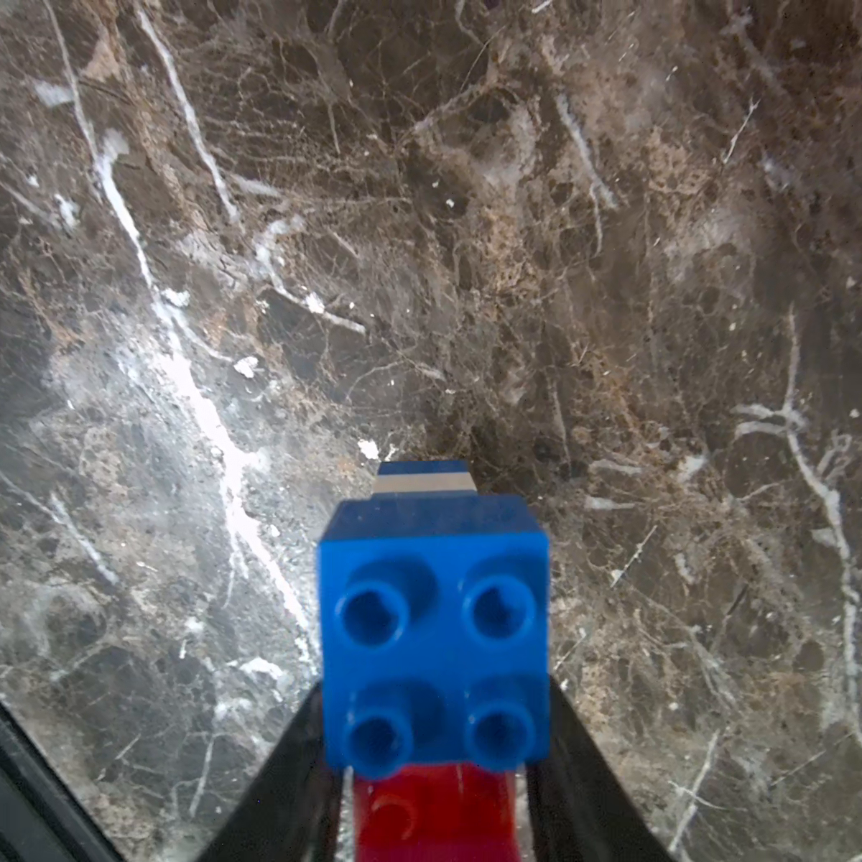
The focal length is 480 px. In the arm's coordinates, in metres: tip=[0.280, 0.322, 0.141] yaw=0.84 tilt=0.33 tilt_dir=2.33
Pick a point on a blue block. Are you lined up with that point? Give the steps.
Blue block: pixel (432, 641)
Where the gripper would land: (436, 704)
Gap right in the image ≈ -0.001 m
Gap up in the image ≈ 0.027 m
Image right, in the arm's axes = (cos(yaw), sin(yaw)) = (cos(0.84), sin(0.84)) = (0.667, 0.745)
Image up, in the arm's axes = (-sin(yaw), cos(yaw)) = (-0.745, 0.667)
Move = gap right * image right + gap up * image up = -0.001 * (0.667, 0.745) + 0.027 * (-0.745, 0.667) = (-0.021, 0.017) m
Target = tip + move = (0.280, 0.322) + (-0.021, 0.017) = (0.259, 0.339) m
Distance to move = sqrt((-0.021)^2 + 0.017^2) = 0.027 m
Lined up (within 0.02 m)? 0.027 >= 0.02, so no
